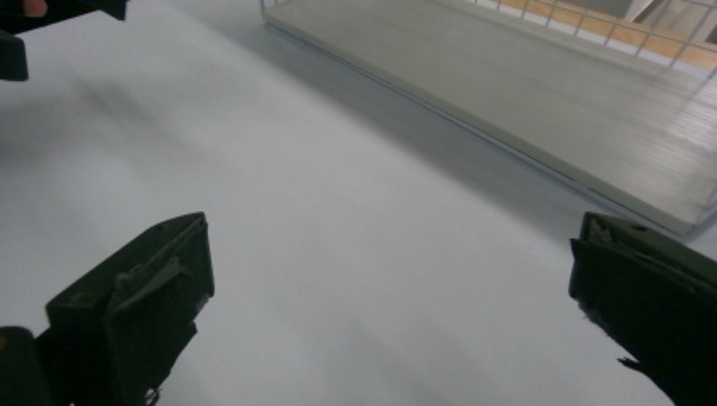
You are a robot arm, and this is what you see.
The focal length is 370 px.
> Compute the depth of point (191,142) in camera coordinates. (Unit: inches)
~10.7 in.
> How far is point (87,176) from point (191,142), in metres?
~0.072 m.
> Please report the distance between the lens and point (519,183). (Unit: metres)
~0.237 m.
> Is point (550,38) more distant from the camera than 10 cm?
Yes.
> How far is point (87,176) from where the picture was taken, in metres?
~0.253 m.
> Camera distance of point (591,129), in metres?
~0.245 m.
